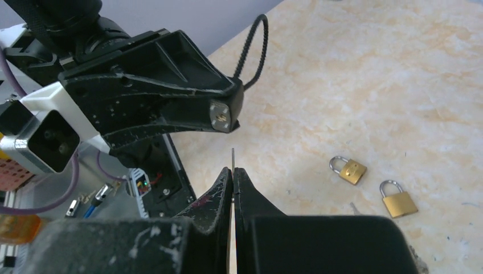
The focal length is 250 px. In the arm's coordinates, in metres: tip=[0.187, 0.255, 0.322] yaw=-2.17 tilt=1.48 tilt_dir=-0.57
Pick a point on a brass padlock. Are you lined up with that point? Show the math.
Brass padlock: at (352, 170)
Where the gripper would land if it went straight down: (308, 256)
Error right in the picture ≈ 0.096 m
Error up in the picture ≈ 0.125 m
Picture right, in the arm's axes = (cos(yaw), sin(yaw)) = (cos(-2.17), sin(-2.17)) = (-0.564, -0.826)
Picture up, in the arm's axes = (-sin(yaw), cos(yaw)) = (0.826, -0.564)
Move = error right * picture right + error up * picture up = 0.096 * (-0.564, -0.826) + 0.125 * (0.826, -0.564) = (0.049, -0.150) m
New position = tip + move = (0.187, 0.255) + (0.049, -0.150) = (0.236, 0.105) m
Length of the move = sqrt(0.049^2 + (-0.150)^2) = 0.158 m
Lined up (within 0.02 m)? 0.158 >= 0.02, so no
